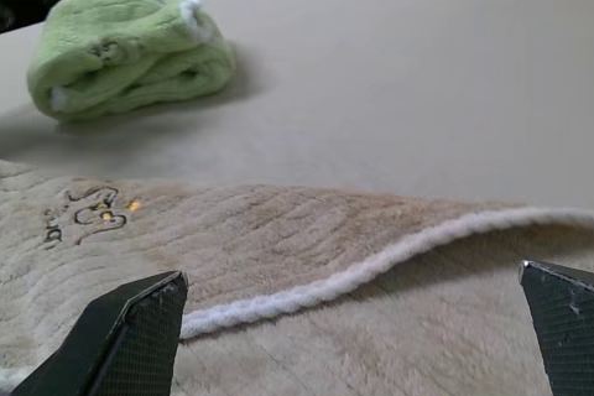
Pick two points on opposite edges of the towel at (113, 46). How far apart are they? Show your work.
Physical size ≈ 14.3 cm
Endpoints: (31, 63), (216, 26)
Size in the image = √((216 − 31)² + (63 − 26)²) = 189 px
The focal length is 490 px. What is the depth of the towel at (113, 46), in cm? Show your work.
Depth = focal length × physical size ÷ size in the image = 490 × 14.3 ÷ 189 = 37.1 cm
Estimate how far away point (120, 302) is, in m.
0.076
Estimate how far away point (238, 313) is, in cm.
21.9
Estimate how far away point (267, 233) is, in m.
0.260
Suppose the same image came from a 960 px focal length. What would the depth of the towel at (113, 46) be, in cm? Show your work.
Depth = focal length × physical size ÷ size in the image = 960 × 14.3 ÷ 189 = 72.6 cm
